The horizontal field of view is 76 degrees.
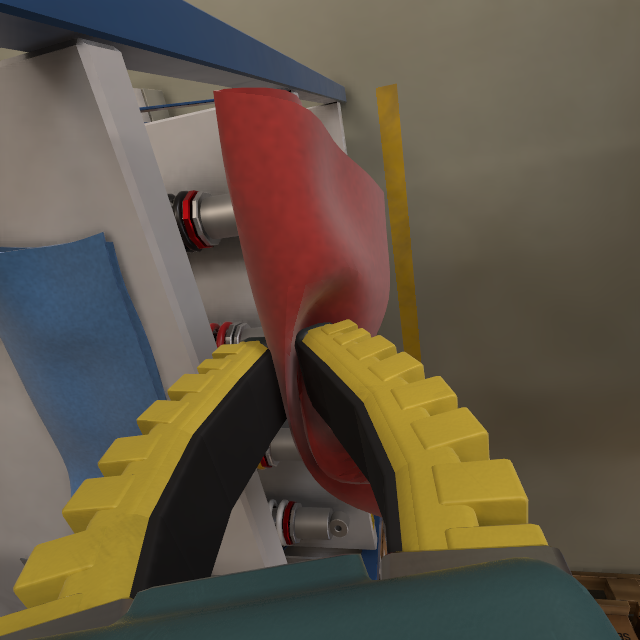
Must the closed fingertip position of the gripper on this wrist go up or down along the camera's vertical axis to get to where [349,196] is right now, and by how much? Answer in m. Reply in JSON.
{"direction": "up", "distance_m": 0.060}

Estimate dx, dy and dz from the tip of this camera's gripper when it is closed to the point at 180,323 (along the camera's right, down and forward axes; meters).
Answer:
(-0.068, -0.016, 0.086)

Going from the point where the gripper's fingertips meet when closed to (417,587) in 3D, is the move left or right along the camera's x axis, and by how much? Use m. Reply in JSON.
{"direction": "right", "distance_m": 0.019}

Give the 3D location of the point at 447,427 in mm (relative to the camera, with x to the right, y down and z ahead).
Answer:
(24, 21, 78)

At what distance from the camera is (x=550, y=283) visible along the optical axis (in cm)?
110.2

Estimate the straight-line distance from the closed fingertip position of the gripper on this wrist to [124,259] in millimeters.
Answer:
128

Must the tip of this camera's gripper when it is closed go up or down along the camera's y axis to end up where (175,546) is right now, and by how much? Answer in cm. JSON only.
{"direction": "down", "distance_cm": 2.6}

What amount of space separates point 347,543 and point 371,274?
34.48 inches

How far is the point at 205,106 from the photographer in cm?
105.6

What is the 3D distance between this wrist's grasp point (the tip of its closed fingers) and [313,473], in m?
0.036

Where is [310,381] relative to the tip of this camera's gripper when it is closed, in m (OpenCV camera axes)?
(0.006, 0.002, -0.010)

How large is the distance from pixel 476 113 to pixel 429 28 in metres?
0.211

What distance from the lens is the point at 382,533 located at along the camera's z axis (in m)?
1.424

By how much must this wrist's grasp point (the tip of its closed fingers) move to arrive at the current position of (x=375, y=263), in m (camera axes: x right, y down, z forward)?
(0.029, -0.038, 0.007)

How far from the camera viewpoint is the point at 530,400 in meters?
1.270

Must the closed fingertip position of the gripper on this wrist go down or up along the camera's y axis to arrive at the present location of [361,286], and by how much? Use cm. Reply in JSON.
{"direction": "up", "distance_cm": 2.9}

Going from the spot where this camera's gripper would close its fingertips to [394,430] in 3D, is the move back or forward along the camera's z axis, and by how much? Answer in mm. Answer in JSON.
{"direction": "back", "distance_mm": 58}

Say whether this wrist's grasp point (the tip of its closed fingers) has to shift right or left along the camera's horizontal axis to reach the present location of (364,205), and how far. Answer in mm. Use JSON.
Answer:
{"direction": "right", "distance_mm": 25}

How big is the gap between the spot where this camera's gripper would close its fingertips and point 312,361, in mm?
22

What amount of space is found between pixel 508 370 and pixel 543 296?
0.825ft
